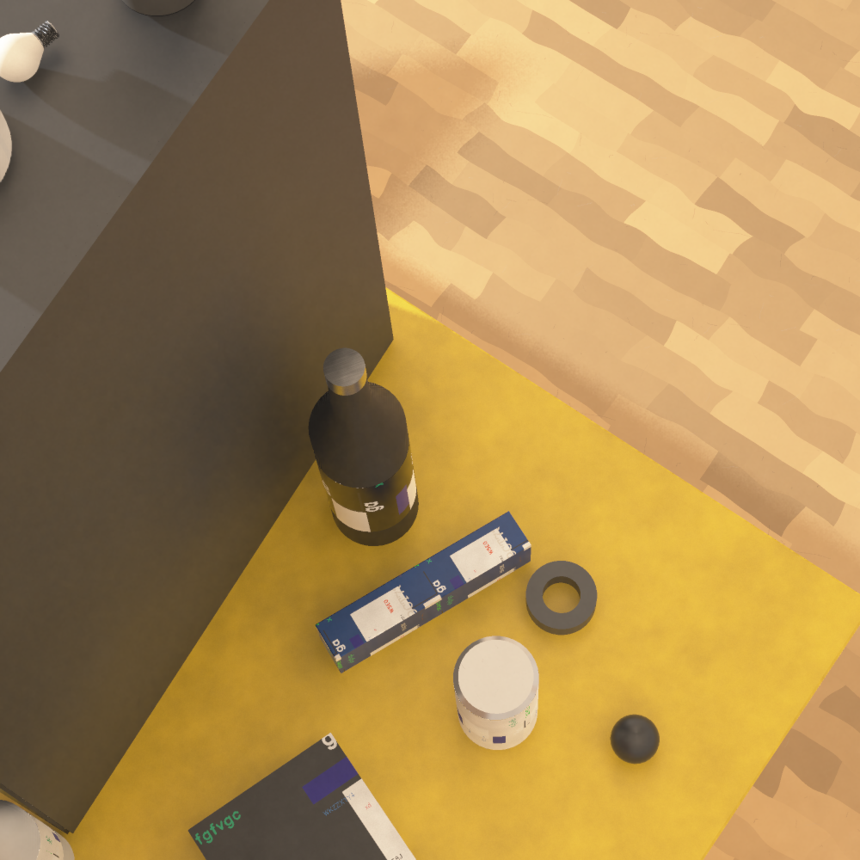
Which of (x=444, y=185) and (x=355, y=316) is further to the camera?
(x=444, y=185)

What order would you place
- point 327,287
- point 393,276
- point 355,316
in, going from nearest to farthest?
1. point 327,287
2. point 355,316
3. point 393,276

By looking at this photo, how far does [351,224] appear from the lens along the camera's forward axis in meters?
1.38

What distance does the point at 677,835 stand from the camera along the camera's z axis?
1.47 meters

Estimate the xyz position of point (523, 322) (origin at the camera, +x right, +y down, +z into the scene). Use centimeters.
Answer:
(12.6, -14.5, 247.3)

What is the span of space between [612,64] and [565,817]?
4.653 feet

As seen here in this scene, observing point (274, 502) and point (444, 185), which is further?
point (444, 185)

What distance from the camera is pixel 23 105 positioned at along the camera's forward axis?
3.415ft

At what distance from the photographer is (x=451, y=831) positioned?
4.855 feet

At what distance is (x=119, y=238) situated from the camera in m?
1.03

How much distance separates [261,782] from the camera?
1474mm

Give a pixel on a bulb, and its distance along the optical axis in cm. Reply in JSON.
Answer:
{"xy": [24, 52], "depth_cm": 102.6}

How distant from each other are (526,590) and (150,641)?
0.32 m

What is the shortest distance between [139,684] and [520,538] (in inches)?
13.10

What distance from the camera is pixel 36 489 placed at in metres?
1.10

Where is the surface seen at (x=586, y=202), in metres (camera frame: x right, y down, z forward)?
(0.217, -0.316, 2.536)

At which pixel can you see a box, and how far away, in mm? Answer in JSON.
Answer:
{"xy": [424, 592], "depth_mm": 1505}

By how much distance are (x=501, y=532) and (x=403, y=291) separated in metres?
1.02

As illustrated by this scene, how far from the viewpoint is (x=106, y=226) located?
1.01 metres
